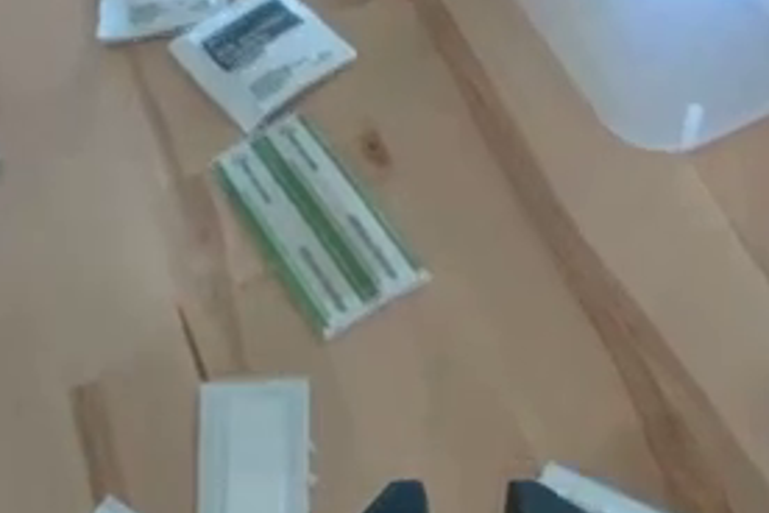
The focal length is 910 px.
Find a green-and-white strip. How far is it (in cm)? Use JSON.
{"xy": [341, 257], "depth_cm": 30.5}
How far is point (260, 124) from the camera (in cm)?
33.3
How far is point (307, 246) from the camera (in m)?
0.31
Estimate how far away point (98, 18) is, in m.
0.37
